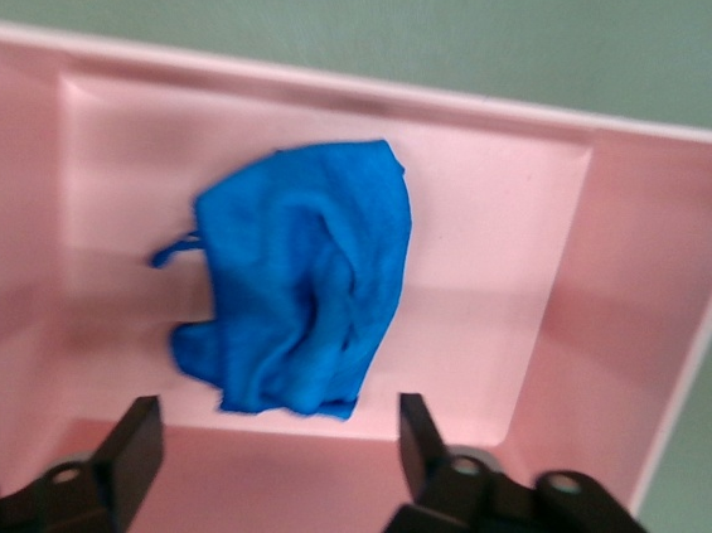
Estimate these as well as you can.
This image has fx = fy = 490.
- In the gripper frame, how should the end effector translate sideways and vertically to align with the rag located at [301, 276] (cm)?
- Right 0.6 centimeters; up 2.4 centimeters
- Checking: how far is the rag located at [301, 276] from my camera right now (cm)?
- 26.7 centimeters
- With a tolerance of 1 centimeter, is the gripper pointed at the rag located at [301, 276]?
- No
